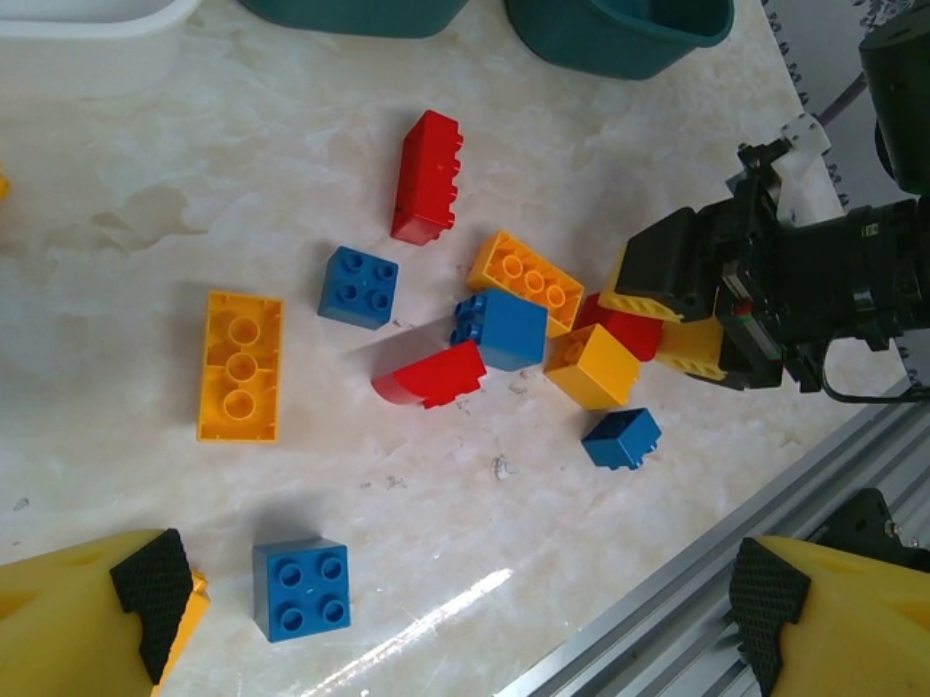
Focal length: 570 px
<question>Should the gripper head left in the camera's view if it wants to get sideways closer to the blue lego at pixel (x=298, y=577)?
A: yes
B: no</question>
<answer>A: yes</answer>
<question>After mirroring the image left-to-right, which would appear higher, the blue lego at pixel (x=298, y=577) or the blue four-stud plastic brick at pixel (x=359, y=283)?
A: the blue lego
B: the blue four-stud plastic brick</question>
<answer>B: the blue four-stud plastic brick</answer>
<question>To push the blue lego at pixel (x=298, y=577) off the farther of the photo's left and right edges, which side of it do I poke, right or left?
A: right
B: left</question>
<answer>B: left</answer>
<question>To fix the centring error on the white rounded plastic tub at pixel (x=63, y=47), should the camera be rotated left or right?
A: right
B: left</question>
<answer>B: left</answer>
